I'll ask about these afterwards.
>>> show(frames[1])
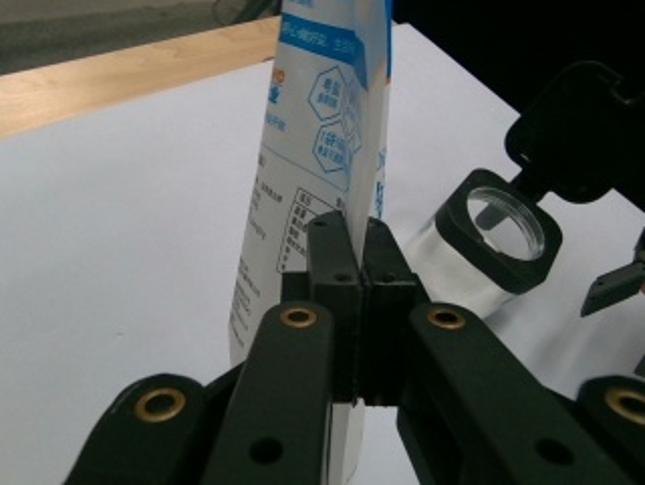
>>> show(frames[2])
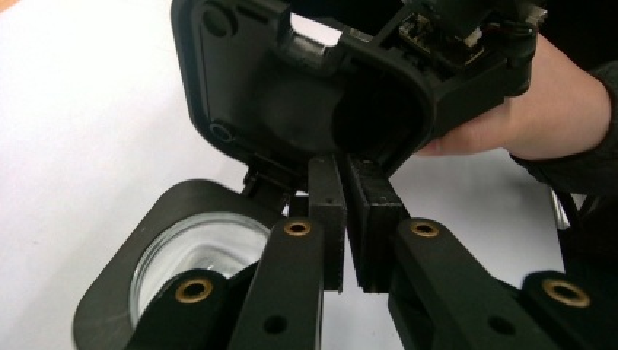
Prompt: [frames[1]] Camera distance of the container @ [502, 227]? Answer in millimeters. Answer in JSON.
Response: {"value_mm": 300}

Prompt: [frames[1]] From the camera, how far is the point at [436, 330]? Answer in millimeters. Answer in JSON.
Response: {"value_mm": 72}

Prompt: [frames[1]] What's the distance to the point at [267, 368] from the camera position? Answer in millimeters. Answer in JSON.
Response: {"value_mm": 62}

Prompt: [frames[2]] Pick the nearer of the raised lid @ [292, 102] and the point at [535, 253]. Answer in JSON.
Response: {"value": "raised lid @ [292, 102]"}

